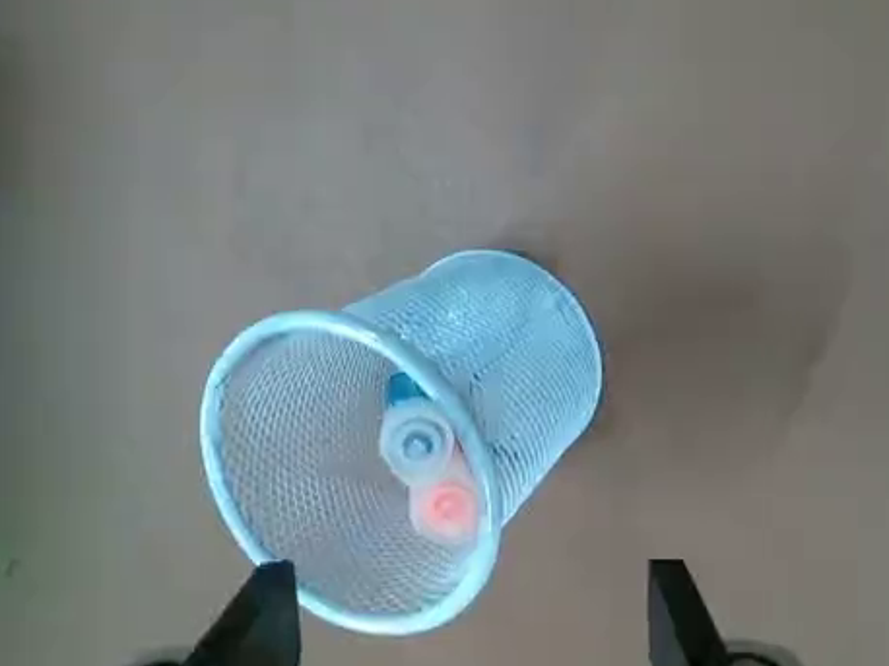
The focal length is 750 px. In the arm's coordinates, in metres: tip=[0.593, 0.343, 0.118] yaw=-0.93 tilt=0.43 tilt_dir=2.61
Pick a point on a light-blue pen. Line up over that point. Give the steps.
Light-blue pen: at (414, 437)
Spot straight below the gripper: (628, 384)
Offset right in the picture ≈ -0.029 m
Offset up in the picture ≈ 0.014 m, ignoring height (the point only appears below the landing spot because of the viewpoint)
Picture right, in the arm's axes = (cos(yaw), sin(yaw)) = (cos(-0.93), sin(-0.93)) = (0.598, -0.802)
Picture up, in the arm's axes = (-sin(yaw), cos(yaw)) = (0.802, 0.598)
Move = offset right × picture right + offset up × picture up = -0.029 × (0.598, -0.802) + 0.014 × (0.802, 0.598) = (-0.006, 0.032) m
Goal = tip + move = (0.593, 0.343) + (-0.006, 0.032) = (0.587, 0.375) m
Length of the move = √((-0.006)² + 0.032²) = 0.033 m
Lined up before the move (within 0.02 m)? 0.033 ≥ 0.02, so no
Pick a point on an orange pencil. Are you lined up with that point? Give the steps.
Orange pencil: at (445, 507)
Spot straight below the gripper: (628, 384)
Offset right in the picture ≈ -0.020 m
Offset up in the picture ≈ -0.002 m
Picture right, in the arm's axes = (cos(yaw), sin(yaw)) = (cos(-0.93), sin(-0.93)) = (0.598, -0.802)
Picture up, in the arm's axes = (-sin(yaw), cos(yaw)) = (0.802, 0.598)
Move = offset right × picture right + offset up × picture up = -0.020 × (0.598, -0.802) + (-0.002) × (0.802, 0.598) = (-0.014, 0.015) m
Goal = tip + move = (0.593, 0.343) + (-0.014, 0.015) = (0.579, 0.358) m
Length of the move = √((-0.014)² + 0.015²) = 0.021 m
Lined up (within 0.02 m)? 0.021 ≥ 0.02, so no
